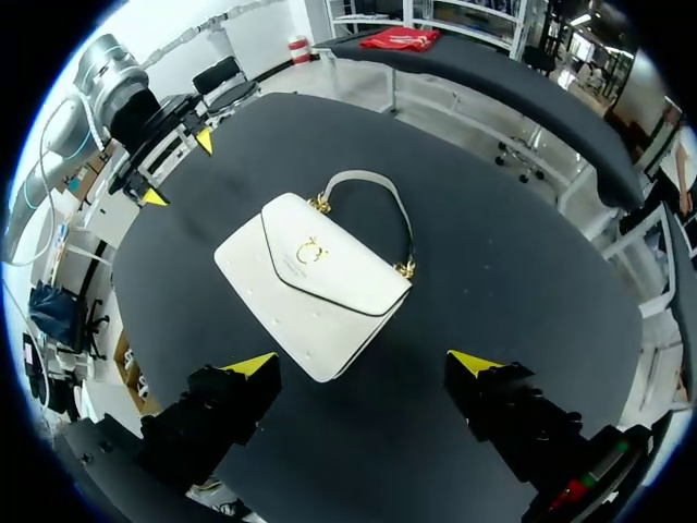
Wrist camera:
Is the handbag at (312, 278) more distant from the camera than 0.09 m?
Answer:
yes
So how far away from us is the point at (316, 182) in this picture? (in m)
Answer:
The depth is 0.339 m.
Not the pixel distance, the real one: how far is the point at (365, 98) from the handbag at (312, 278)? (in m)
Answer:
Around 2.085 m, point to point.
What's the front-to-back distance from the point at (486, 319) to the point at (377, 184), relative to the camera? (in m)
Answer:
Approximately 0.080 m.
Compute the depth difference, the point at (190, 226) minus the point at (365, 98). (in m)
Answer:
-1.294 m.
